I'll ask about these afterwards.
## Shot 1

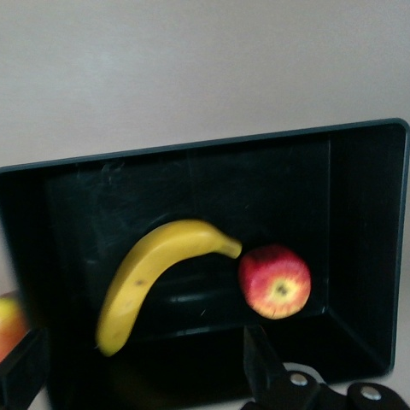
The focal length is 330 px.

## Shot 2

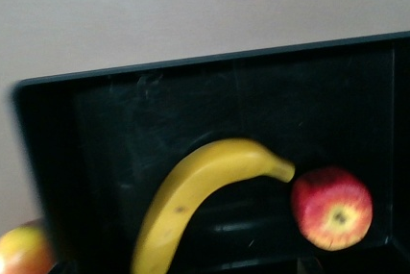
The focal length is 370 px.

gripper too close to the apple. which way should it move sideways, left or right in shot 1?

Left

